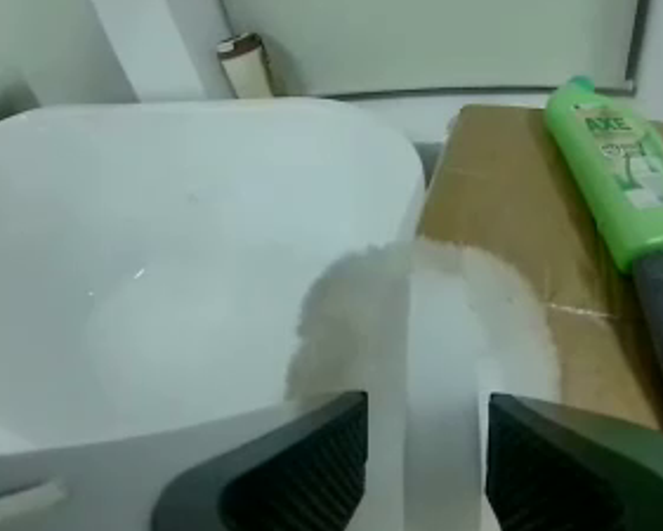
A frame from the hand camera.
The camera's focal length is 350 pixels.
I want to know how far pixel [206, 376] is from the camera.
Answer:
73.0 cm.
Which one is farther, camera-wise: pixel [185, 322] or pixel [506, 24]?
Answer:
Pixel [185, 322].
From the camera's point of view, which is nearer: pixel [161, 329] or pixel [576, 107]?
Answer:
Pixel [576, 107].
